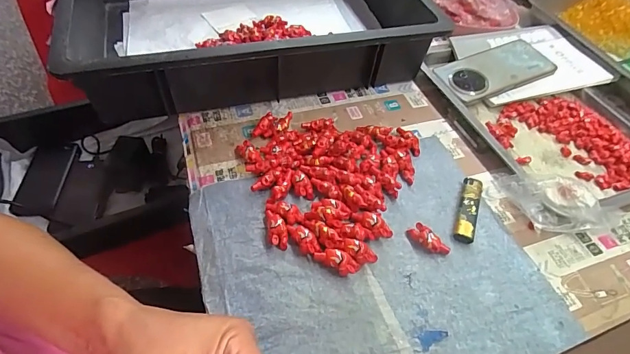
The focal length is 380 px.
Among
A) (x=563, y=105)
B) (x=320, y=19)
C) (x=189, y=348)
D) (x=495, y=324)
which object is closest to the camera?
(x=189, y=348)

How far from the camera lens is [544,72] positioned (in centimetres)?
53.1

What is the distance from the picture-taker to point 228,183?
0.41m

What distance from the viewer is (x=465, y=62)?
1.766 feet

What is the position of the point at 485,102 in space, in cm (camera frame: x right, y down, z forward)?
(22.8, -9.9, 51.2)

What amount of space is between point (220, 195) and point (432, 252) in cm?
21.9

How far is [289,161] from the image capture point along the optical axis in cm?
41.6

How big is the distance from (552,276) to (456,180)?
0.430 ft

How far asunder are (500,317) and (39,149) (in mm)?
811

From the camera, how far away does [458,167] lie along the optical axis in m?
0.45

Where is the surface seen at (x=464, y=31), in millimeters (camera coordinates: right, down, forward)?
(230, -224, 588)

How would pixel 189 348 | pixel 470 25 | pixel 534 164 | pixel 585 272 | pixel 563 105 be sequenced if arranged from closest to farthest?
pixel 189 348 → pixel 585 272 → pixel 534 164 → pixel 563 105 → pixel 470 25

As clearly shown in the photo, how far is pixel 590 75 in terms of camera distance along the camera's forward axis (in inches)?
21.33

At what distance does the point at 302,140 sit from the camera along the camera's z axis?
44.0 centimetres

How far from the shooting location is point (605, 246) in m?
0.39

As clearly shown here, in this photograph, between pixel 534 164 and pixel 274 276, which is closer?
pixel 274 276

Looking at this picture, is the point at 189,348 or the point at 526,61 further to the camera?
the point at 526,61

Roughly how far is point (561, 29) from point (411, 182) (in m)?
0.40

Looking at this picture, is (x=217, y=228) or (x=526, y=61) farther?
(x=526, y=61)

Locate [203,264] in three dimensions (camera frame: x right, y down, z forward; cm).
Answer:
(-10.3, 8.1, 35.5)

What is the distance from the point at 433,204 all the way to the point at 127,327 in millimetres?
304

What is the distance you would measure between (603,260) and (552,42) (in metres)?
0.35

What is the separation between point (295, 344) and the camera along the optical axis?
31.3 cm
